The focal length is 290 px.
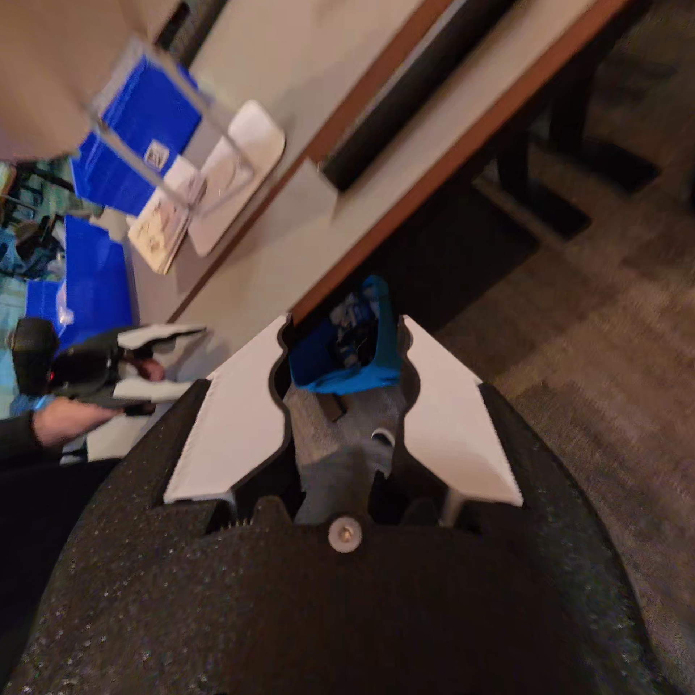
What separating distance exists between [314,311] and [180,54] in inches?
27.29

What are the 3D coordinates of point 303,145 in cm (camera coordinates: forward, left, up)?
(39.2, 6.0, 27.2)

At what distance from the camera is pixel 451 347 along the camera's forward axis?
102.7cm

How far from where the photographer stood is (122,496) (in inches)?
2.38

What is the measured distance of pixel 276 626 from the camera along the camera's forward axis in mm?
41

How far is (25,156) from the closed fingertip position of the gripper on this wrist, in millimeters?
549

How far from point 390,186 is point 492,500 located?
319 millimetres

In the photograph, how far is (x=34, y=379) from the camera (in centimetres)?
30.3

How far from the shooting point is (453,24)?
242 mm

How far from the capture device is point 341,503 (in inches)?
15.22

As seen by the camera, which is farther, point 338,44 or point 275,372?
point 338,44

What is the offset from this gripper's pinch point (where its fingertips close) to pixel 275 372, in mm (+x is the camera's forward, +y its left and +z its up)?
(-56, 24, -23)

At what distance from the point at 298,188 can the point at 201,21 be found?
0.55 meters

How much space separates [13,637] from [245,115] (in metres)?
0.70

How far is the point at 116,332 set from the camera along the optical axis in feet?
1.23

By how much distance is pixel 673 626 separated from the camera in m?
0.67

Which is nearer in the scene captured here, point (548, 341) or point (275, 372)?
point (275, 372)

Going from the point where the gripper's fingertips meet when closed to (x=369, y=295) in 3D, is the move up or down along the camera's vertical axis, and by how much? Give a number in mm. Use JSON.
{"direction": "up", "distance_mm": 198}

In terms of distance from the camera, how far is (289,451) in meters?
0.07

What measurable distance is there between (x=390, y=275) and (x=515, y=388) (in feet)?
2.03

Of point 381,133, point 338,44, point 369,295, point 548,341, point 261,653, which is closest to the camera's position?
point 261,653

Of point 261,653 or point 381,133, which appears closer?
point 261,653

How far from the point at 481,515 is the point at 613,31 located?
0.44m

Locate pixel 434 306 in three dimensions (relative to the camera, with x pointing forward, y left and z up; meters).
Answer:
(1.080, -0.324, 0.153)

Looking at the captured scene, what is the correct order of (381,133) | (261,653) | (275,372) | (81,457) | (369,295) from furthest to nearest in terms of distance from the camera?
(369,295) > (81,457) > (381,133) > (275,372) > (261,653)

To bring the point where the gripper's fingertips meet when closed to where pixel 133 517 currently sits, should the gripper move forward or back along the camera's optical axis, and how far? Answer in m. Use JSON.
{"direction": "back", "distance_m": 0.095}

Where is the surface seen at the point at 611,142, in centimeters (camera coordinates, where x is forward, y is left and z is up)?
(87.6, -79.4, 61.7)
